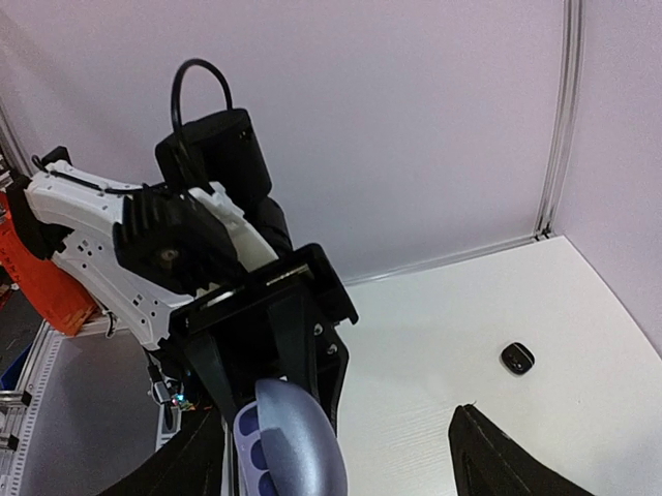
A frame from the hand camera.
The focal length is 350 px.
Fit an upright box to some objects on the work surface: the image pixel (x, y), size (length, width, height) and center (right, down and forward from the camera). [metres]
small black object: [516, 357], [0.048, 0.041, 0.022], [0.292, 0.176, 0.482] m

